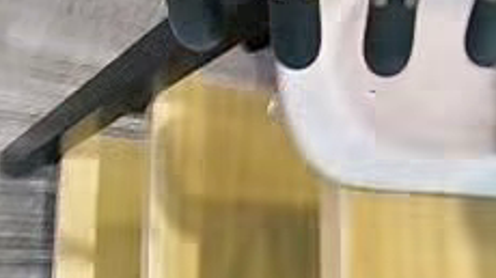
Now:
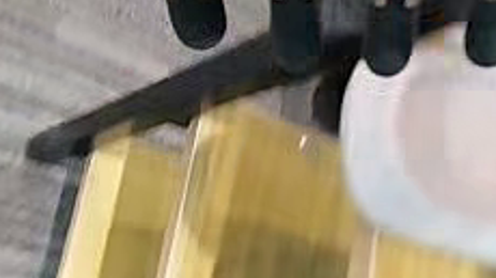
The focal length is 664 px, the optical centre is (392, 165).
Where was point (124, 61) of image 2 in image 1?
[82, 56]
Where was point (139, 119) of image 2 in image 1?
[101, 113]
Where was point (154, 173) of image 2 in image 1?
[129, 167]
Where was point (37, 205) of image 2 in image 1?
[22, 220]
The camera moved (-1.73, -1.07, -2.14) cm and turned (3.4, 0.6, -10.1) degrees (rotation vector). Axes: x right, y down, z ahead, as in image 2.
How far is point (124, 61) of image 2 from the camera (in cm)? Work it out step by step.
In image 1: (82, 56)
Lens distortion: small
Corrected for the turn = (82, 56) rotated by (-3.4, -0.6, 10.1) degrees = (97, 43)
Shift in x = 97 - 124 = -27 px
Pixels from centre = 97 - 392 = -295 px
Depth = (focal length * move right - pixels from centre * move ahead) / shift = (664 * (-1.73) - (-295) * (-2.14)) / (-27) = (-1148.72 - 631.3) / (-27) = -1780.02 / (-27) = 65.9 cm
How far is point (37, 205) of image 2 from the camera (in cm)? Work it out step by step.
In image 1: (22, 220)
Lens distortion: small
Corrected for the turn = (22, 220) rotated by (-3.4, -0.6, 10.1) degrees = (4, 193)
Shift in x = 4 - 37 = -33 px
Pixels from centre = 4 - 392 = -388 px
Depth = (focal length * move right - pixels from centre * move ahead) / shift = (664 * (-1.73) - (-388) * (-2.14)) / (-33) = (-1148.72 - 830.32) / (-33) = -1979.04 / (-33) = 60.0 cm
